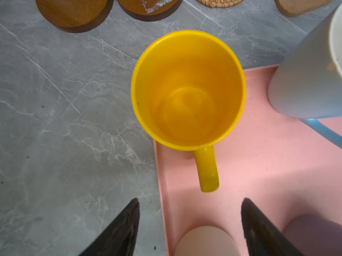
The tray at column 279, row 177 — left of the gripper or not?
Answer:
no
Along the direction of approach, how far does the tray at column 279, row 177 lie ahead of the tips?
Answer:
7.8 cm
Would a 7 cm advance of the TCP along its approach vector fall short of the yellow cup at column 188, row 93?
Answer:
yes
